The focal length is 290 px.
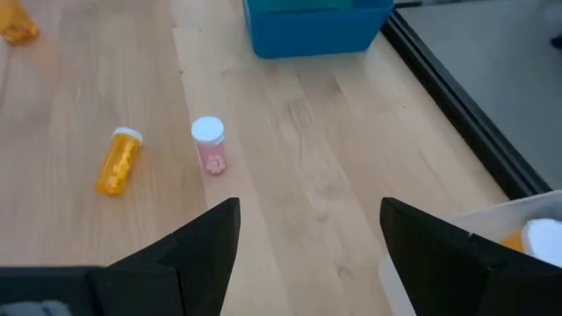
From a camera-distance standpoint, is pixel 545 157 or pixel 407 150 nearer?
pixel 407 150

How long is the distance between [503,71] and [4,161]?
2276mm

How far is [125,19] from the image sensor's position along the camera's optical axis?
393 mm

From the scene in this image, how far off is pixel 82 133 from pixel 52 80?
0.094 metres

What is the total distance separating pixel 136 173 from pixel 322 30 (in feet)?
0.882

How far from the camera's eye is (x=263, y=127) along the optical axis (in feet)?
1.034

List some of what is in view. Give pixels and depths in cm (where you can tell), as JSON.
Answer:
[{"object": "clear bin", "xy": [504, 233]}, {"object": "small pale bottle", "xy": [209, 144], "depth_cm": 23.1}]

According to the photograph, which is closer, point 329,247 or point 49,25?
point 329,247

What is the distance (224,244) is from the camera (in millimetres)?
85

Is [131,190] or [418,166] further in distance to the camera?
[418,166]

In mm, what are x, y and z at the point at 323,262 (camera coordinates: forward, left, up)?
(244, -36, -88)

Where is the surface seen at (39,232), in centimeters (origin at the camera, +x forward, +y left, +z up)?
(23.7, 20.4, -6.1)

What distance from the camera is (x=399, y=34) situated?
0.402 m

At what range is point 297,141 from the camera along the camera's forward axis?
309 millimetres

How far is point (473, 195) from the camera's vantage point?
29.2 cm

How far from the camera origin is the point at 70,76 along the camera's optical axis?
0.330 m

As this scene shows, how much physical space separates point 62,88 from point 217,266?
35.1 centimetres

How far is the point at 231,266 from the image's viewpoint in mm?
93
